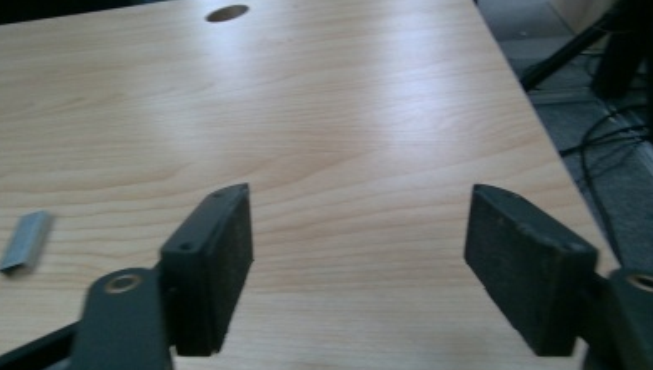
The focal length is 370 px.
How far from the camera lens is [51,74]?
361 mm

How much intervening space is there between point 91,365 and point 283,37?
323 mm

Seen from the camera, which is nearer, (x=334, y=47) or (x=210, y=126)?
(x=210, y=126)

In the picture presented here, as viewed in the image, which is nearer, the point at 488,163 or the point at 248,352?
the point at 248,352

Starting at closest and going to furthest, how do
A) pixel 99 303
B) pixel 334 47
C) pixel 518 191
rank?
pixel 99 303, pixel 518 191, pixel 334 47

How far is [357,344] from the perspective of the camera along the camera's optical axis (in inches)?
5.01

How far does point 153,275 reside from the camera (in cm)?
6.8

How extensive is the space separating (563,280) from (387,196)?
10.9 cm

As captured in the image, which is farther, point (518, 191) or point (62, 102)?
point (62, 102)

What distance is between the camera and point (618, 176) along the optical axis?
1.02 m

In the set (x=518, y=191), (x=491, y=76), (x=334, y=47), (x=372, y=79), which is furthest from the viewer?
(x=334, y=47)

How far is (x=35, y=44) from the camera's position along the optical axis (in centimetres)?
44.0

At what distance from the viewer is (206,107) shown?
262 millimetres

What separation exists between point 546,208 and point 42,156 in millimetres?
307

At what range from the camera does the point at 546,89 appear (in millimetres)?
1280

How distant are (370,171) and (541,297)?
12.3cm

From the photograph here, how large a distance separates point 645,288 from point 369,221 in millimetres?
110

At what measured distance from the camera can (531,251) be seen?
0.239 feet

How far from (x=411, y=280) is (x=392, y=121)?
0.348ft

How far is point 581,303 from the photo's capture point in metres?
0.07

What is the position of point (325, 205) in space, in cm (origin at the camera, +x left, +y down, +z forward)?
(0.0, 1.0, 17.7)

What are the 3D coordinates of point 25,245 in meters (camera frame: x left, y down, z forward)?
(0.150, 0.030, 0.182)

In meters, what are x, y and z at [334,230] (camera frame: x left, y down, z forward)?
(-0.004, 0.021, 0.165)
